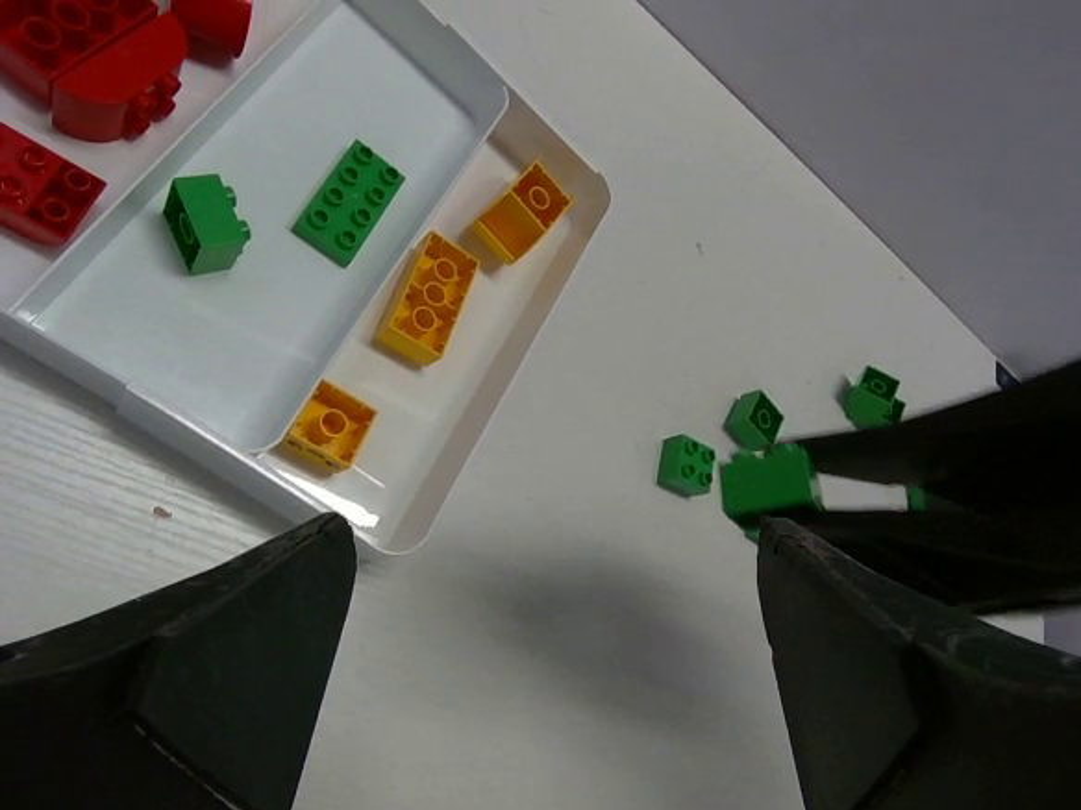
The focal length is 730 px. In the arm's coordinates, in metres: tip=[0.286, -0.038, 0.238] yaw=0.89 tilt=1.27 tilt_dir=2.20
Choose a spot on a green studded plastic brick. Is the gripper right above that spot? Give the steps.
Green studded plastic brick: pixel (356, 195)
Spot straight below the gripper: (248, 601)
Offset right in the picture ~ 0.022 m
Offset up in the picture ~ 0.207 m
Picture right, in the arm's axes = (cos(yaw), sin(yaw)) = (cos(0.89), sin(0.89)) = (0.629, 0.777)
Picture up, in the arm's axes = (-sin(yaw), cos(yaw)) = (-0.777, 0.629)
Move = offset right * picture right + offset up * picture up = 0.022 * (0.629, 0.777) + 0.207 * (-0.777, 0.629) = (-0.147, 0.147) m
New position = tip + move = (0.286, -0.038) + (-0.147, 0.147) = (0.139, 0.109) m
Distance to move = sqrt((-0.147)**2 + 0.147**2) = 0.208 m
Lined up (within 0.02 m)? 0.208 >= 0.02, so no
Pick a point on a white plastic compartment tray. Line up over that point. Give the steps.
White plastic compartment tray: pixel (211, 361)
Spot straight below the gripper: (248, 601)
Offset right in the picture ~ -0.030 m
Offset up in the picture ~ 0.106 m
Picture right, in the arm's axes = (cos(yaw), sin(yaw)) = (cos(0.89), sin(0.89)) = (0.629, 0.777)
Picture up, in the arm's axes = (-sin(yaw), cos(yaw)) = (-0.777, 0.629)
Move = offset right * picture right + offset up * picture up = -0.030 * (0.629, 0.777) + 0.106 * (-0.777, 0.629) = (-0.101, 0.043) m
New position = tip + move = (0.286, -0.038) + (-0.101, 0.043) = (0.185, 0.005) m
Distance to move = sqrt((-0.101)**2 + 0.043**2) = 0.110 m
Lined up before the move (within 0.02 m)? 0.110 >= 0.02, so no
